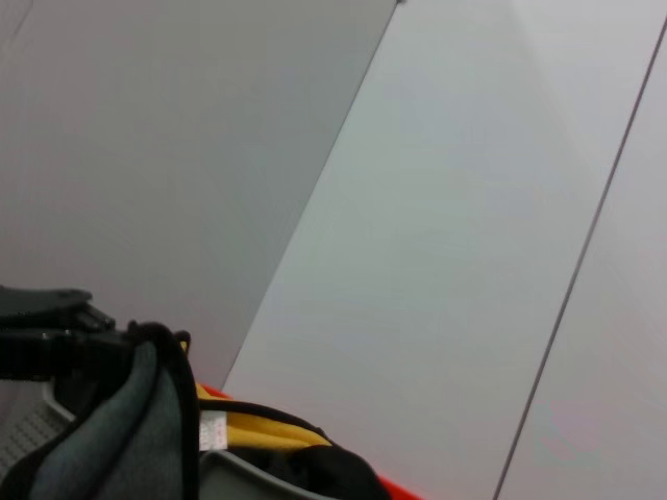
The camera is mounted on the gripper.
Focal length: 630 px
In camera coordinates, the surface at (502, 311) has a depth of sixty centimetres.
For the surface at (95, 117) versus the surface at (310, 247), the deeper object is the surface at (310, 247).
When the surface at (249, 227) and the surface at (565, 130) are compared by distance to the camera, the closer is the surface at (565, 130).
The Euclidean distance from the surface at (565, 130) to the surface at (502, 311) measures twenty centimetres.
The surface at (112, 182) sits sixty-seven centimetres from the camera.
